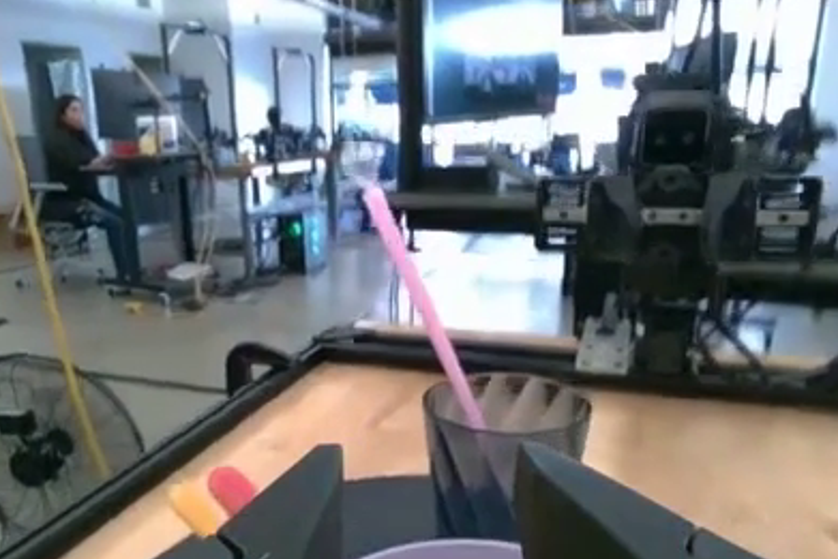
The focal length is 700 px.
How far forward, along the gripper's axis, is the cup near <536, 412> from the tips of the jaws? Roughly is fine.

Looks like 10 inches.

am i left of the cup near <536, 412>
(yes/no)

yes

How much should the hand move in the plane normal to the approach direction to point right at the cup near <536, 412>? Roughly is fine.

It's 3 inches right and 4 inches down.

